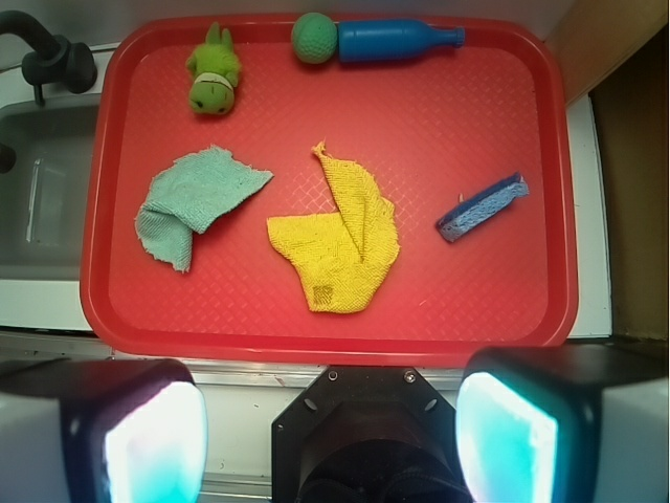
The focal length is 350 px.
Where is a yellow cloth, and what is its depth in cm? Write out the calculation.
Location: (340, 240)
Edges: (302, 287), (372, 176)
Apparent size = √((372 − 302)² + (287 − 176)²) = 131 px
True size ≈ 10.3 cm
Depth = focal length × true size / apparent size = 350 × 10.3 / 131 = 27.5 cm
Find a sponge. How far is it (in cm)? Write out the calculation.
Location: (481, 209)
Edges: (441, 233), (523, 179)
Apparent size = √((523 − 441)² + (233 − 179)²) = 98 px
True size ≈ 7.4 cm
Depth = focal length × true size / apparent size = 350 × 7.4 / 98 = 26.4 cm
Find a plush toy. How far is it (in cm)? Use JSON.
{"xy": [213, 81], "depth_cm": 28.3}
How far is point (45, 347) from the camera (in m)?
0.291
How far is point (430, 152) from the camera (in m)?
0.291
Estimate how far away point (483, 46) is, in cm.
29.8
